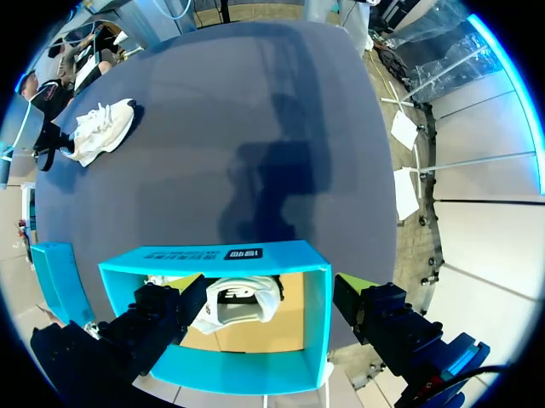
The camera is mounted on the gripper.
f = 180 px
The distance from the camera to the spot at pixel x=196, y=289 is 0.093 m.
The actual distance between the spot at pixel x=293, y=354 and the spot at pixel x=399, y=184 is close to 1.331 m.
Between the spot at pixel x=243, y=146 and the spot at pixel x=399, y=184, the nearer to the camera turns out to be the spot at pixel x=243, y=146.
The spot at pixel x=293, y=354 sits 0.334 m from the camera.
